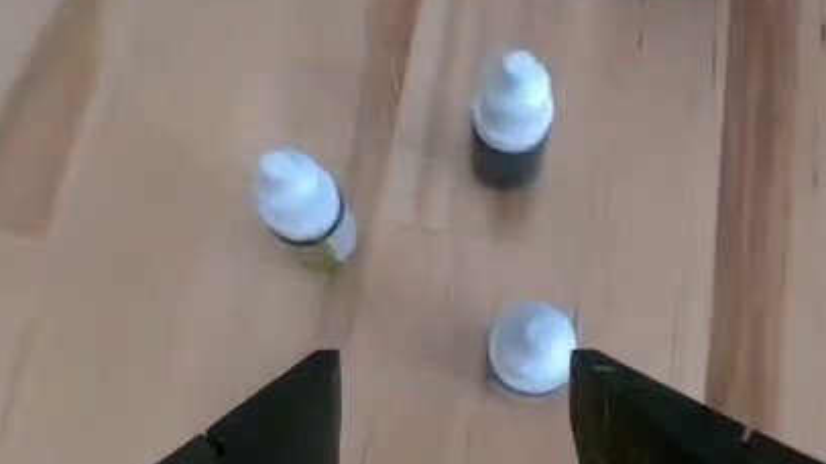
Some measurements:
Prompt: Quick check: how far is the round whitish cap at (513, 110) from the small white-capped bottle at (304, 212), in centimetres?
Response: 4.9 centimetres.

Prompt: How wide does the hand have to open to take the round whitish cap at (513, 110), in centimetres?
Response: 1.7 centimetres.

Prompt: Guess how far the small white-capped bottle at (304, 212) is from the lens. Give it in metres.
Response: 0.140 metres.

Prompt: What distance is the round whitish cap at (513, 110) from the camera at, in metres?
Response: 0.139 metres.

